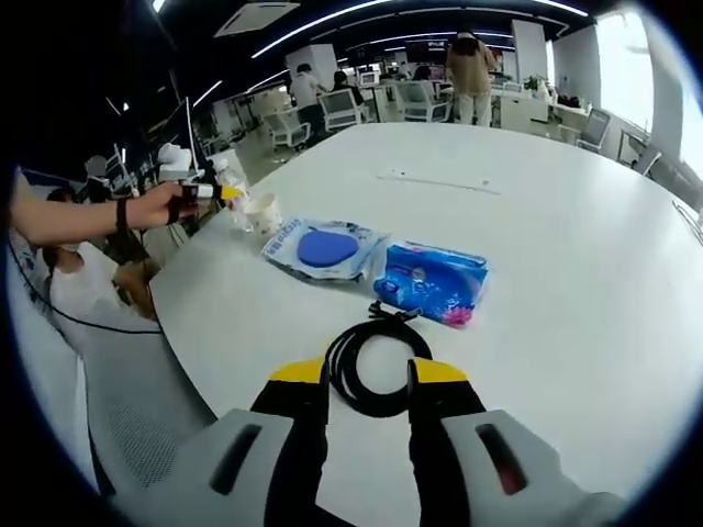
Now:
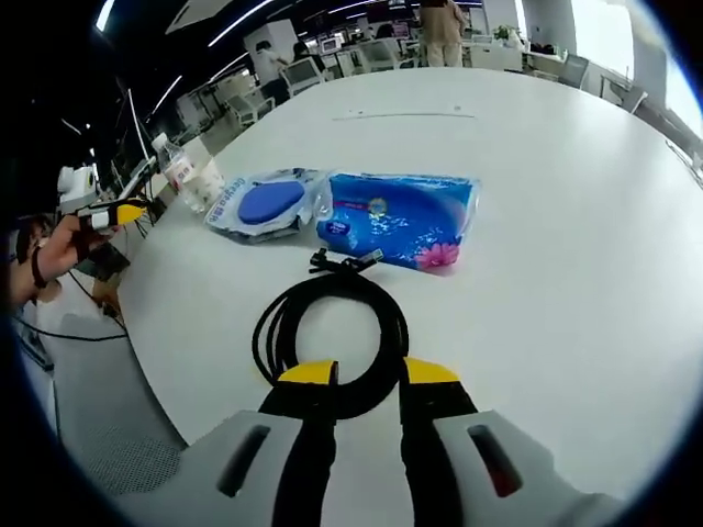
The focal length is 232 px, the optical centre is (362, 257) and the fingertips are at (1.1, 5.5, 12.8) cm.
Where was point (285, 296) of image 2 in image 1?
[351, 334]
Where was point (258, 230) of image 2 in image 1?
[320, 274]
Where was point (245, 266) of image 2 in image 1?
[305, 301]
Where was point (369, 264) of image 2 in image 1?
[413, 317]
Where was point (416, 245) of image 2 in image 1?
[445, 306]
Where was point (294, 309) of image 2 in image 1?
[355, 343]
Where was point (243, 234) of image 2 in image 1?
[305, 274]
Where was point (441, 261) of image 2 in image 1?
[459, 320]
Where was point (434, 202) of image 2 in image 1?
[459, 277]
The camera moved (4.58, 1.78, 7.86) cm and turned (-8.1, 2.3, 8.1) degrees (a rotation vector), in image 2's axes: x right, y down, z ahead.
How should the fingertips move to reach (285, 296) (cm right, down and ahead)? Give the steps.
Same point in image 1: (351, 334)
Lens distortion: too large to triangulate
Depth by eye ≈ 17.4 cm
Right of the camera ≈ -6.1 cm
Down from the camera ≈ 3.1 cm
Offset = (right, down, depth) − fingertips = (-6.1, 3.1, 17.4) − (1.1, 5.5, 12.8) = (-7.2, -2.4, 4.6) cm
If I closed now, would that point be between the fingertips? no
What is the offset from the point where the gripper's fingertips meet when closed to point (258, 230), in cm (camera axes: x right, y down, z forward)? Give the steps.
Same point in image 1: (320, 274)
Lens distortion: too large to triangulate
Depth by eye ≈ 24.0 cm
Right of the camera ≈ -11.6 cm
Down from the camera ≈ -3.0 cm
Offset = (right, down, depth) − fingertips = (-11.6, -3.0, 24.0) − (1.1, 5.5, 12.8) = (-12.7, -8.5, 11.2) cm
If I closed now, would that point be between the fingertips? no
